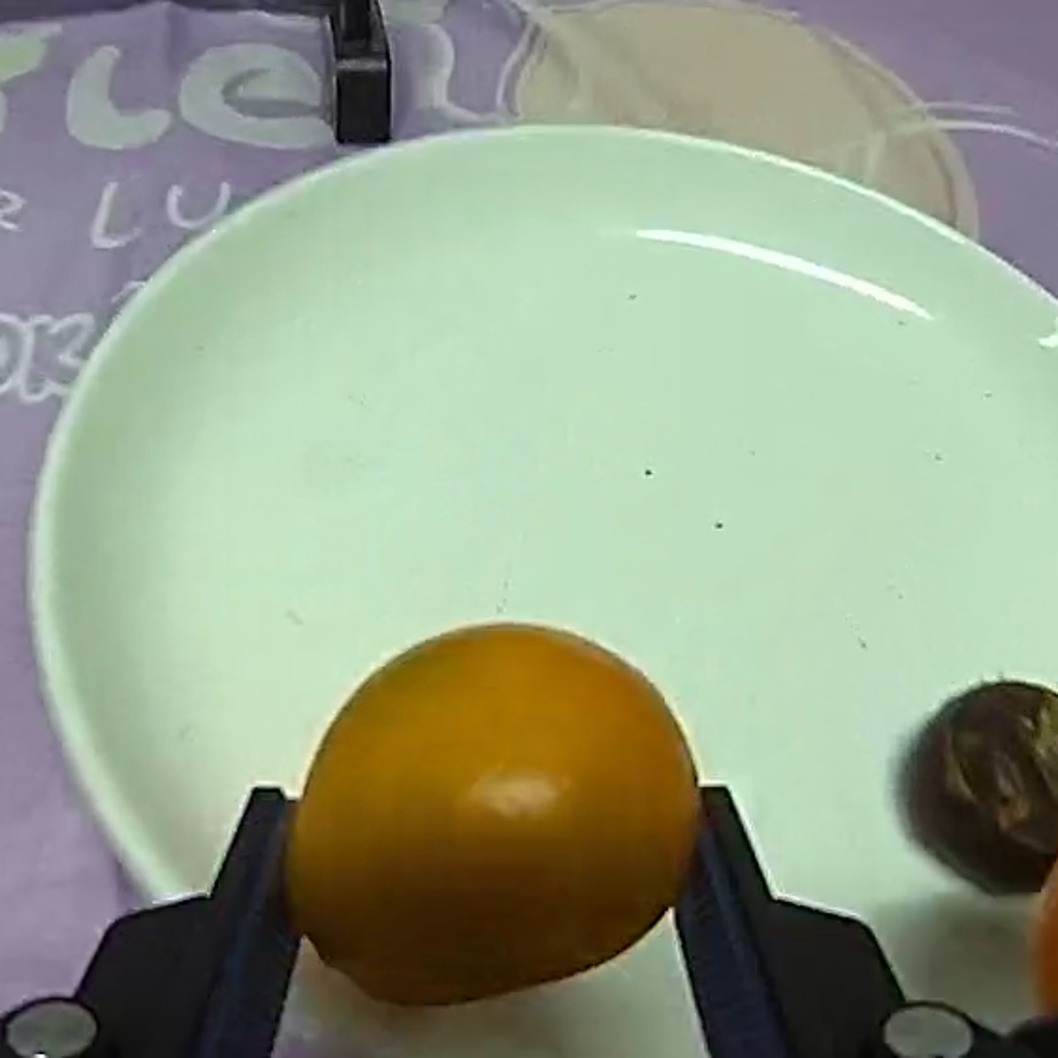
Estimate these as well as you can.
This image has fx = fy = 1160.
The breadth of the smooth orange fruit located at (496,816) is about 3.9 cm.
Seen from the camera, the smooth orange fruit located at (496,816) lies at a depth of 9.8 cm.
